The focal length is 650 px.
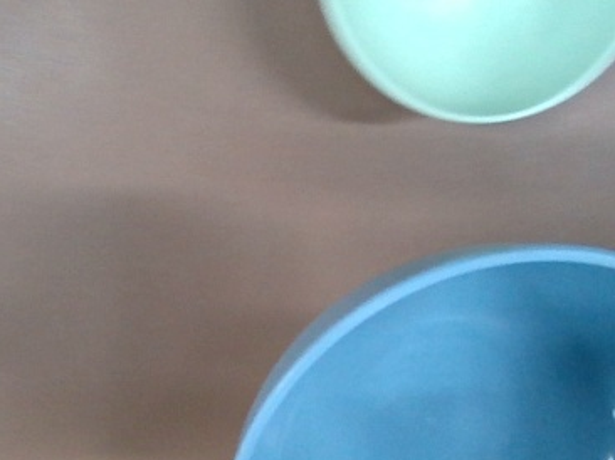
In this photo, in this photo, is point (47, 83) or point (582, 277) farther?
point (47, 83)

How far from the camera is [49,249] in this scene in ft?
1.022

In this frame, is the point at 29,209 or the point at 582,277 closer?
the point at 582,277

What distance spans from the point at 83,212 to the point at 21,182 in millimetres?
32

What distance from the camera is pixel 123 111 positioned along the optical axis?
30.6 cm

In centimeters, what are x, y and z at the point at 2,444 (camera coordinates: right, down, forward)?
(-16.1, 11.2, 32.5)

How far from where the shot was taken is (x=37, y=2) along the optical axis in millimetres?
292

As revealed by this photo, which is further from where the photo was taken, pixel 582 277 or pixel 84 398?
pixel 84 398

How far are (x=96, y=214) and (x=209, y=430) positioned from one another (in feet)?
0.421

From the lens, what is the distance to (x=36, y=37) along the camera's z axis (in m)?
0.295

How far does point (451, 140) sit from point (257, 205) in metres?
0.100

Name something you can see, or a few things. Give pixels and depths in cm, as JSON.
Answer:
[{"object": "blue bowl", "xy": [518, 449], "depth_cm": 19.3}]

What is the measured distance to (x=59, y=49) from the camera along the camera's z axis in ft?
0.974

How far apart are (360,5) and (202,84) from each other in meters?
0.079

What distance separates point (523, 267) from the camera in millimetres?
167

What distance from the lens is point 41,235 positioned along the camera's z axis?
1.016 ft

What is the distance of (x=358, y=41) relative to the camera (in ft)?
0.892

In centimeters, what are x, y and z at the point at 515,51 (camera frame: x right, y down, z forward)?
(9.2, -7.9, 30.2)
